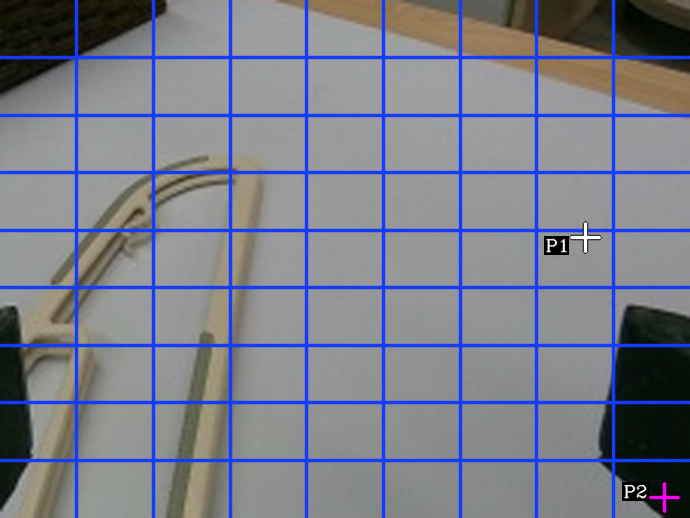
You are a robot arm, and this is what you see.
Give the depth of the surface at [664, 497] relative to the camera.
Maybe 0.090 meters.
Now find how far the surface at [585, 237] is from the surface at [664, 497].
About 0.254 meters apart.
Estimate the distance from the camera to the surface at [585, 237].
Depth: 0.331 meters.
